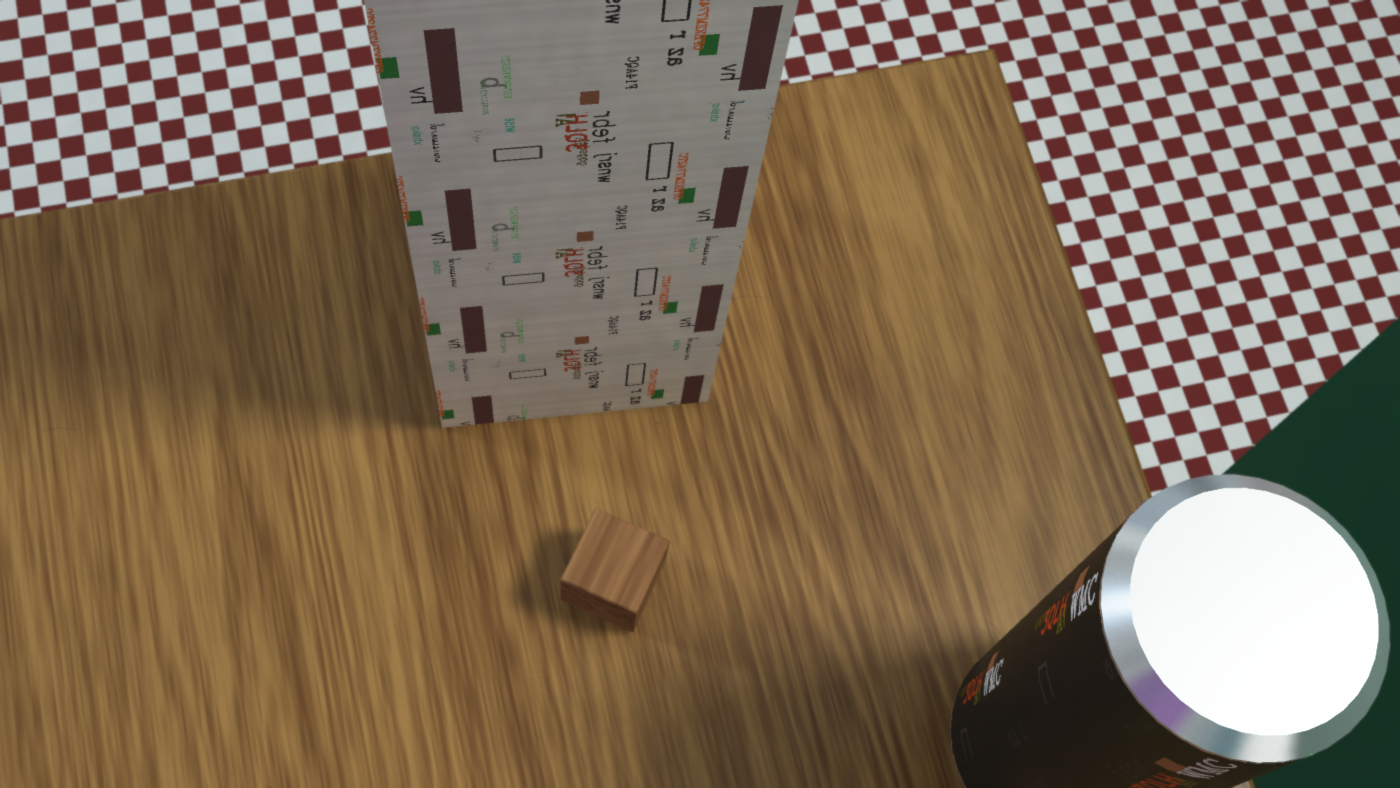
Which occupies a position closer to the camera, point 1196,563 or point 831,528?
point 1196,563

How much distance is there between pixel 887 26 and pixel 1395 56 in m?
0.49

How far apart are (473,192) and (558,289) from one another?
50 mm

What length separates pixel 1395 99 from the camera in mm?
1583

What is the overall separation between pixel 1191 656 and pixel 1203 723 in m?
0.01

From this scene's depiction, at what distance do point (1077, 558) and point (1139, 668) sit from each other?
0.487 feet

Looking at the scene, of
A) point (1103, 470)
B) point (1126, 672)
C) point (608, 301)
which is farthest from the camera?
point (1103, 470)

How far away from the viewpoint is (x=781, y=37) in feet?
0.95

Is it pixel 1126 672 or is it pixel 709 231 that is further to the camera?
pixel 709 231

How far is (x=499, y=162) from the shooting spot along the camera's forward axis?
0.32 m

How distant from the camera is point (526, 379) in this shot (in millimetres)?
419

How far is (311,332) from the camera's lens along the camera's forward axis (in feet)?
1.48

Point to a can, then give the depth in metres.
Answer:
(1183, 650), 0.297 metres

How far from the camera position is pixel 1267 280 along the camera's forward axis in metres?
1.50

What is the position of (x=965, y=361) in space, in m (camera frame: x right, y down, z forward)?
(0.072, -0.009, 0.461)

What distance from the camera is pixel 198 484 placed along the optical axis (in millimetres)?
432

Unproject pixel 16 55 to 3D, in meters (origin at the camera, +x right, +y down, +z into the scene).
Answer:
(-0.601, -0.298, 1.486)

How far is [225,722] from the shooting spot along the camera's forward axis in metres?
0.41
